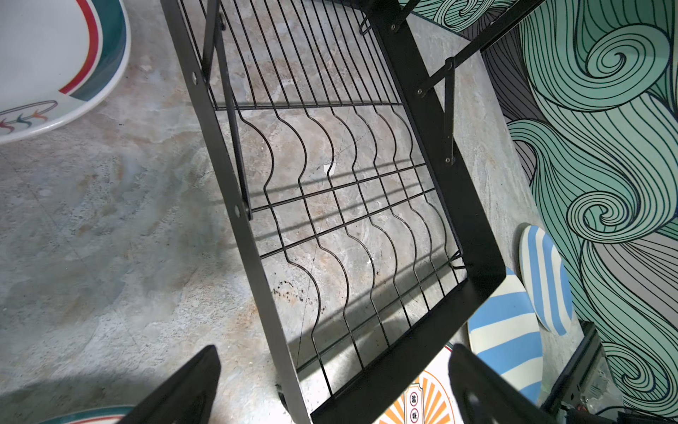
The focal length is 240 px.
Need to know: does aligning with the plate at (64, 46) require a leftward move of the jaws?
Yes
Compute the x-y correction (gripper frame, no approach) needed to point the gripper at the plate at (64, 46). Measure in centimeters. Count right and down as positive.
(-19.8, -11.4)
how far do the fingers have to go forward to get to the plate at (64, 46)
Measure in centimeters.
14.7
